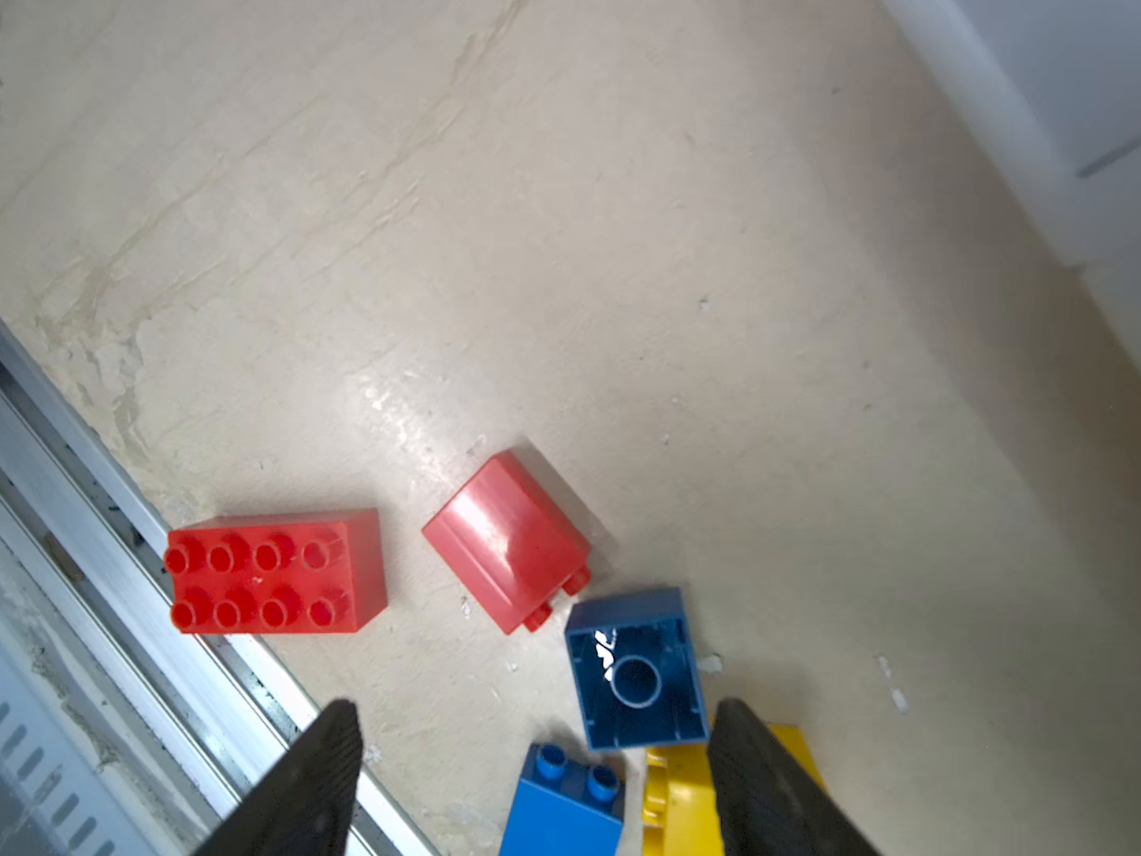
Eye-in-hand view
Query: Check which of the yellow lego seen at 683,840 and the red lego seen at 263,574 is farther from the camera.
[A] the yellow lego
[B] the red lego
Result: B
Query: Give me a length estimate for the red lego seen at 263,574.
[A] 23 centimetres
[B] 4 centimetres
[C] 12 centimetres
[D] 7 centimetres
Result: D
